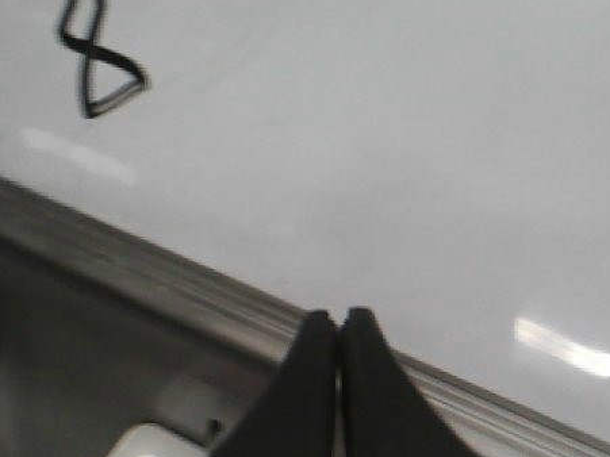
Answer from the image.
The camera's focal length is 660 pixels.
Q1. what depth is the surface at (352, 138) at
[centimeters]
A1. It's 21.1 centimeters away.

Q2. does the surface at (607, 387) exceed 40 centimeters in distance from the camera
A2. No

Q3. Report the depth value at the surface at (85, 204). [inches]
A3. The surface at (85, 204) sits about 9.2 inches away.

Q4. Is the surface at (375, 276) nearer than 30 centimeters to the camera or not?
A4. Yes

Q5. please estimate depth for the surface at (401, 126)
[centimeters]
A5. Somewhere near 20.7 centimeters.

